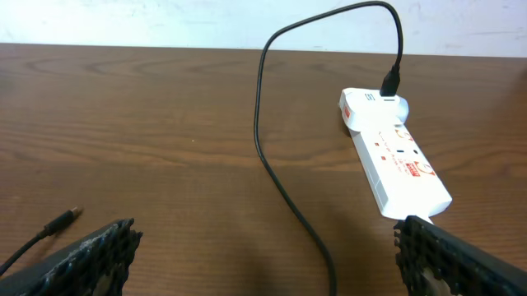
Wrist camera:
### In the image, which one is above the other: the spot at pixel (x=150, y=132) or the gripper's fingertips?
the spot at pixel (x=150, y=132)

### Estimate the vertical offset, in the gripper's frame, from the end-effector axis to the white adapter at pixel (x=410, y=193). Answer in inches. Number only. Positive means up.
-2.5

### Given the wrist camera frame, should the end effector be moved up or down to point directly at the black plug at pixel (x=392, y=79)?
up

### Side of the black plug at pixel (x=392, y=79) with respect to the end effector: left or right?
right

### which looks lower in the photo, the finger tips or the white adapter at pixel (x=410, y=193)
the finger tips

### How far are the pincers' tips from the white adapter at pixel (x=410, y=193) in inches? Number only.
7.6

